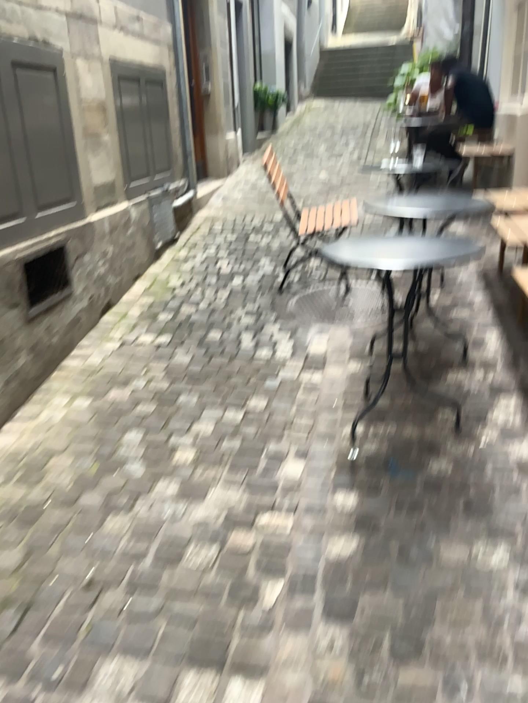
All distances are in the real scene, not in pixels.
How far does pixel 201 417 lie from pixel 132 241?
1.90 meters

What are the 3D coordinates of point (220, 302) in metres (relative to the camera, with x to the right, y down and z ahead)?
(-0.28, -0.27, 3.85)

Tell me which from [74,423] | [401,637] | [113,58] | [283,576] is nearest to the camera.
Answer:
[401,637]

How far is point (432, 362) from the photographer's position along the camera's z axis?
299 centimetres

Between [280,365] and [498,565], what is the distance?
155 centimetres

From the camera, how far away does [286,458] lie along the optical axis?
7.80ft

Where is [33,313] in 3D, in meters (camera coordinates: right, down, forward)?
(-1.08, -0.14, 2.77)

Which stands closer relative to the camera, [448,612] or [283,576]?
[448,612]

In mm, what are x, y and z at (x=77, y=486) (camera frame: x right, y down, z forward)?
(-698, 535, 2217)

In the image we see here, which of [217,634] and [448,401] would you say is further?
[448,401]

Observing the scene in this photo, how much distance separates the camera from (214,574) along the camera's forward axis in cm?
185

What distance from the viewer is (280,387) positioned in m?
2.89

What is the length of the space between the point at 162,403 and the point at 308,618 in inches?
51.7

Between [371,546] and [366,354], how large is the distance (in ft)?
4.67

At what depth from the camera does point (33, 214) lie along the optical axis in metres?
2.78

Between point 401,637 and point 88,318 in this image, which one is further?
point 88,318

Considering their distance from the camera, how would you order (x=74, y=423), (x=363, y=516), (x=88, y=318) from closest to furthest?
1. (x=363, y=516)
2. (x=74, y=423)
3. (x=88, y=318)

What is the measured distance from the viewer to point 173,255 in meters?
4.70

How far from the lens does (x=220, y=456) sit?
2398 millimetres

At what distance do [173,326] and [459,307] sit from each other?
1.72m

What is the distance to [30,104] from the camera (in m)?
2.72

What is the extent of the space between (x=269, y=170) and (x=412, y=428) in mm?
1968

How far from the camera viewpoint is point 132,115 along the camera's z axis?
4.05m
